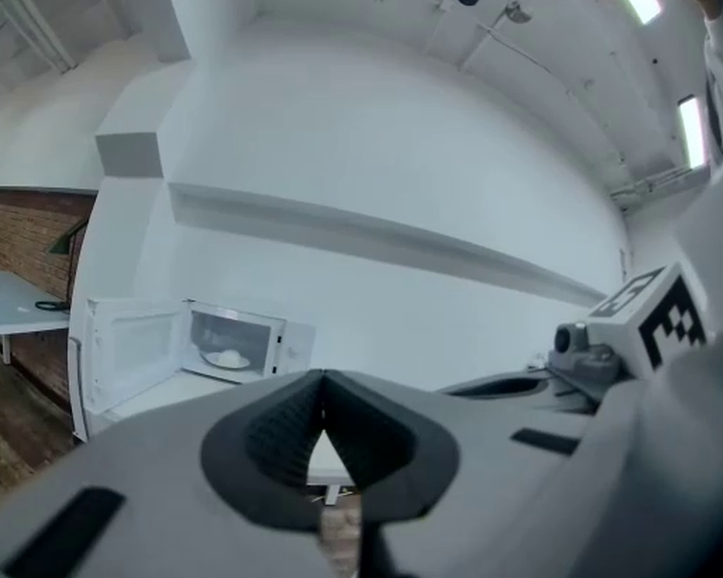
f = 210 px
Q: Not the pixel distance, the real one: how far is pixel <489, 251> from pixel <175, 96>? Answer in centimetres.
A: approx 175 centimetres
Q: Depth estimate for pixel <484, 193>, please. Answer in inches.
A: About 44 inches.
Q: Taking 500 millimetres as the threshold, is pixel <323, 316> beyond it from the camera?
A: yes
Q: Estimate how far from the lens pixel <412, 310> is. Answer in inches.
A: Roughly 43 inches from the viewpoint.
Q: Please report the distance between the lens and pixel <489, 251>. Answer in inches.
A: Approximately 44 inches.
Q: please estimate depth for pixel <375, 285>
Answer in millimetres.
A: Pixel <375, 285> sits about 1051 millimetres away.
